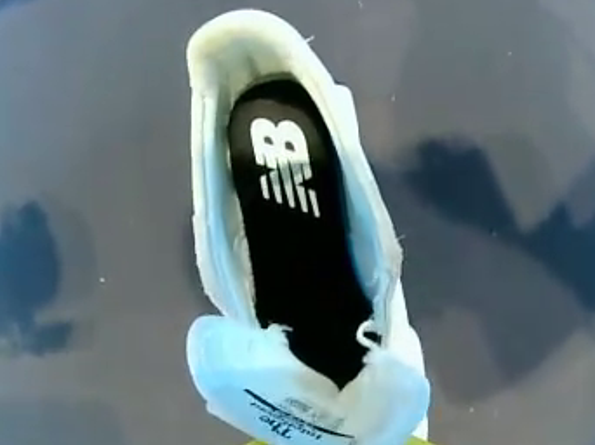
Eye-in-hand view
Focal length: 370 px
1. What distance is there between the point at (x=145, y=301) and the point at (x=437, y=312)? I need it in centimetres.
approx 21.0 centimetres
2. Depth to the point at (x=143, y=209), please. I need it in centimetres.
25.5 centimetres.
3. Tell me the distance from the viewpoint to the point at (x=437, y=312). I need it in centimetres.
Roughly 22.9 centimetres.
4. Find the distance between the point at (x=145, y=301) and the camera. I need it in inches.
About 10.0 inches.
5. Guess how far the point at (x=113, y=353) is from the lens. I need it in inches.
About 10.1 inches from the camera.
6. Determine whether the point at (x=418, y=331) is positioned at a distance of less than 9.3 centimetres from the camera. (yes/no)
No.
